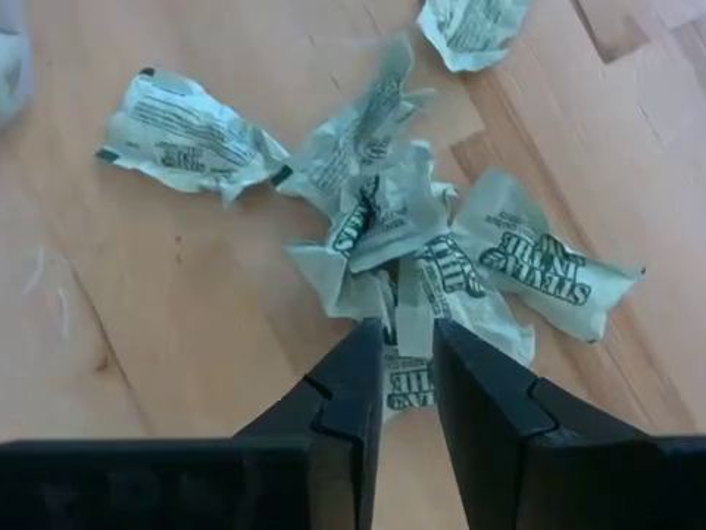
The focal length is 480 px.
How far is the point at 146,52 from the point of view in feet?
0.49

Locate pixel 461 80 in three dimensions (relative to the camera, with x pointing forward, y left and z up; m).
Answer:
(0.148, -0.034, 0.057)

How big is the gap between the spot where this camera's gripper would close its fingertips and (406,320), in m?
0.01

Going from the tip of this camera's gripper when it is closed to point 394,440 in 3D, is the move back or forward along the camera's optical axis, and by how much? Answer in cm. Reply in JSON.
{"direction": "forward", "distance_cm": 3.6}

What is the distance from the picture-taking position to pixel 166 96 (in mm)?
142

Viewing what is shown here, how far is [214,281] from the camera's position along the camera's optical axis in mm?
146

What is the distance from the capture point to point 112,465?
0.04 meters

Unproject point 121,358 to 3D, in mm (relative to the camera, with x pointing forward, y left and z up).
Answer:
(146, 69, -28)

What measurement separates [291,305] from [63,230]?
0.07m

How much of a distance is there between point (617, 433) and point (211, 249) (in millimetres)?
119

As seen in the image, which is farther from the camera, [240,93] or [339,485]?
[240,93]

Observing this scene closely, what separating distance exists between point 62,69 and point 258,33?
0.198ft

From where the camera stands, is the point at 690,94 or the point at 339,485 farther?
the point at 690,94

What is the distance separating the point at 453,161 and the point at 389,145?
0.03m

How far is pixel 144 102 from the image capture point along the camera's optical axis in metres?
0.14

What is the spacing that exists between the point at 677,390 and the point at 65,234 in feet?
0.64

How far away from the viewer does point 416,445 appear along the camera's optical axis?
145mm

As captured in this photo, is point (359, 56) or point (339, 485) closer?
point (339, 485)

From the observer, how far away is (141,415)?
0.14 meters

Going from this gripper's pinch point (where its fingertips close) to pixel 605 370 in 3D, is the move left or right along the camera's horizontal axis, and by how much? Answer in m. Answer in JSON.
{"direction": "right", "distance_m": 0.063}

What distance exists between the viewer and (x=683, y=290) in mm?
146

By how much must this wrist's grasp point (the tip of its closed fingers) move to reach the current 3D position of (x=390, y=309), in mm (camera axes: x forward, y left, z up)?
(16, 5, 6)

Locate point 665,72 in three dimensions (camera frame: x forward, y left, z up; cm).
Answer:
(14.8, -10.0, 6.1)

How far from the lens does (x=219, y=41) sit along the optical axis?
0.15 m

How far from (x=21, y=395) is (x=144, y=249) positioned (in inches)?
2.22
